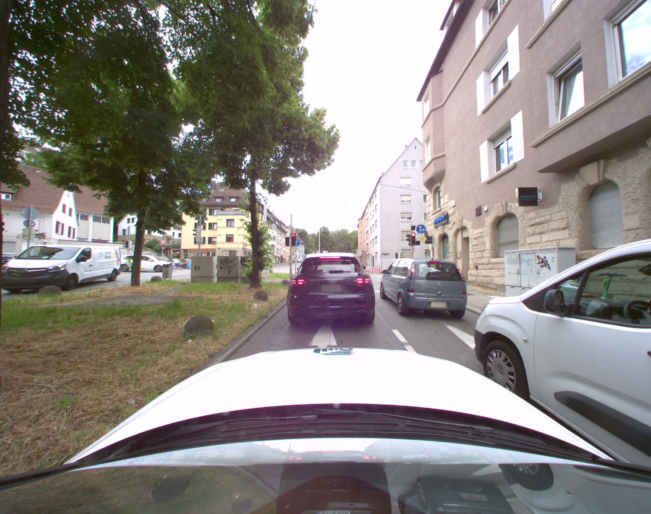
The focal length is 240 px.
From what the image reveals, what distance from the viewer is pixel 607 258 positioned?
1816 millimetres

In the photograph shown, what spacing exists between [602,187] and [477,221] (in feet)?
17.3

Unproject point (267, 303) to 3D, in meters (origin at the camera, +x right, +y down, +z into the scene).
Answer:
(-1.85, 1.41, 7.24)

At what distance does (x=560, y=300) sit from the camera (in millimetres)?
2081

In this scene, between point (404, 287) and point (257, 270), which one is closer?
point (404, 287)

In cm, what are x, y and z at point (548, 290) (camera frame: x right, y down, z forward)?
(188, 30, 209)

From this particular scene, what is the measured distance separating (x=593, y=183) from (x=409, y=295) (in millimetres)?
5656

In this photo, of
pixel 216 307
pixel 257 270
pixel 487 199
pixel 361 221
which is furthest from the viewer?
pixel 361 221

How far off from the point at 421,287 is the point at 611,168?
214 inches

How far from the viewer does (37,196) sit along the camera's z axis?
1248 inches

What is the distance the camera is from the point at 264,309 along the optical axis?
6640 millimetres

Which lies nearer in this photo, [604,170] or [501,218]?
[604,170]

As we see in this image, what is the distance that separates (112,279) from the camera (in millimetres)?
13875

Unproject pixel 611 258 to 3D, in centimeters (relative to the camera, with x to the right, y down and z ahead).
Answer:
(208, 2, 180)

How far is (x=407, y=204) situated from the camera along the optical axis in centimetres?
3633

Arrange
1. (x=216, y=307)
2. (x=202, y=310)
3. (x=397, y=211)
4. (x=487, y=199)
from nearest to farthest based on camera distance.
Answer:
(x=202, y=310) < (x=216, y=307) < (x=487, y=199) < (x=397, y=211)

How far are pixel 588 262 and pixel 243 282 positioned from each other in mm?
11251

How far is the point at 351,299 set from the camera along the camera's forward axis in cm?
496

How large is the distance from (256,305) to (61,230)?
44.1 meters

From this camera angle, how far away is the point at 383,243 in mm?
36195

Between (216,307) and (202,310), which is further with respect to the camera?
(216,307)

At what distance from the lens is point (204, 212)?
34.2ft

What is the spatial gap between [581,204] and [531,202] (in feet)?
4.26
